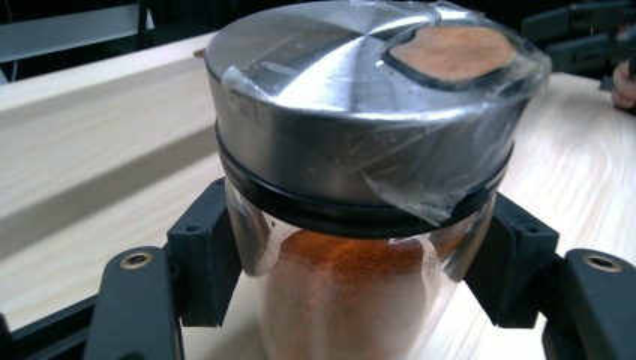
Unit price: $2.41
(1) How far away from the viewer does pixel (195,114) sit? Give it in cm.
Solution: Approx. 32.3 centimetres
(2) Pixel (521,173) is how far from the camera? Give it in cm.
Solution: Approx. 26.3 centimetres
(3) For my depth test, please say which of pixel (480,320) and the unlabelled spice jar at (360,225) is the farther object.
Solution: Pixel (480,320)
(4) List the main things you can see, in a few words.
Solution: Jar of powder, black gripper, wooden table
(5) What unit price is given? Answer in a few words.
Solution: $2.41
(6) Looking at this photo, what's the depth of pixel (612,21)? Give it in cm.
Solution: Approx. 29.7 centimetres
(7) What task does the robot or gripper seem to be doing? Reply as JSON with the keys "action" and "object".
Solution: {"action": "gripping", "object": "clear jar of reddish-brown powder with a metal lid"}
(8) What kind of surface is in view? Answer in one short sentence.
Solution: The surface is a light wood-grain tabletop.
